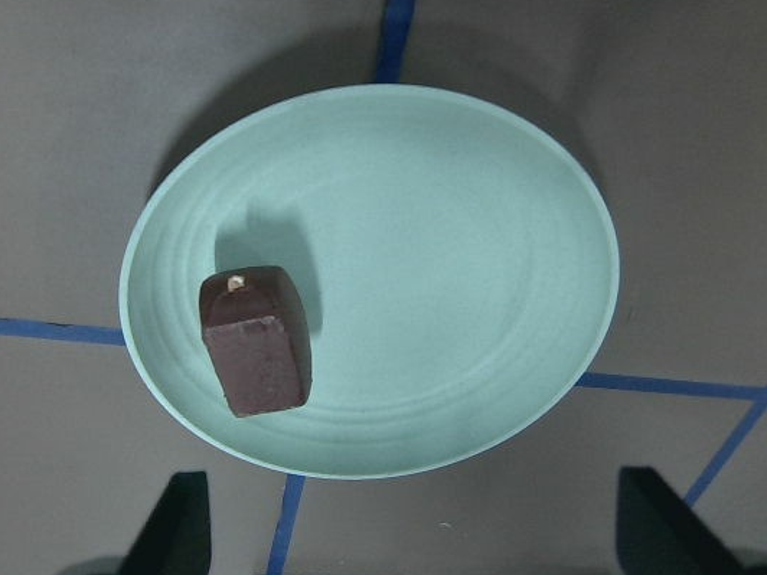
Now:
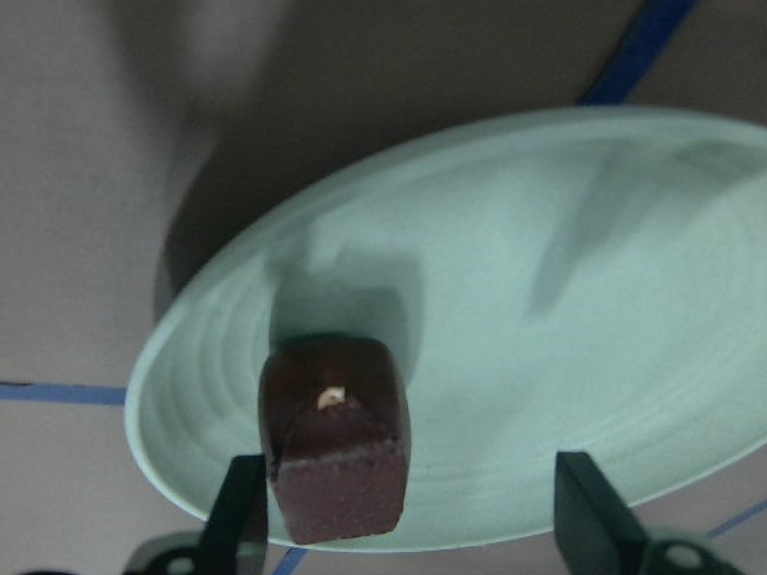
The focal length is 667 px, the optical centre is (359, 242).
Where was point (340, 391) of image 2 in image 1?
[241, 278]
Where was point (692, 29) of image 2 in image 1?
[417, 54]
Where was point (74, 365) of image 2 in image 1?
[97, 308]
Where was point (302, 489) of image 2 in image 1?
[225, 352]
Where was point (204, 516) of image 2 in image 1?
[181, 421]
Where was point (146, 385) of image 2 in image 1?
[131, 287]
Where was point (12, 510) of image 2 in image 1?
[58, 458]
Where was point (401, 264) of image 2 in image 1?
[290, 217]
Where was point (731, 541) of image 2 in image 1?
hidden
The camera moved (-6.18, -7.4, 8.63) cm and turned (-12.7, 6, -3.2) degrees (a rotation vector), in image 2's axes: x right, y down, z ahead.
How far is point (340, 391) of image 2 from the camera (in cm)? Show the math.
In image 1: (241, 278)
Lens distortion: small
Corrected for the turn = (241, 278) rotated by (12.7, -6, 3.2) degrees = (167, 119)
Parallax in y = 119 − 391 = -272 px
Pixels from centre = 119 − 242 = -123 px
Depth = (focal length × move down − pixels from centre × move ahead) ÷ parallax = (667 × (-7.4) − (-123) × 8.63) ÷ (-272) = (-4935.8 − (-1061.49)) ÷ (-272) = -3874.31 ÷ (-272) = 14.2 cm
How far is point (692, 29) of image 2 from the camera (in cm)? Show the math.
In image 1: (417, 54)
Lens distortion: small
Corrected for the turn = (417, 54) rotated by (12.7, -6, 3.2) degrees = (365, -116)
Parallax in x = 365 − 692 = -327 px
Pixels from centre = 365 − 359 = 6 px
Depth = (focal length × move right − pixels from centre × move ahead) ÷ parallax = (667 × (-6.18) − 6 × 8.63) ÷ (-327) = (-4122.06 − 51.78) ÷ (-327) = -4173.84 ÷ (-327) = 12.8 cm
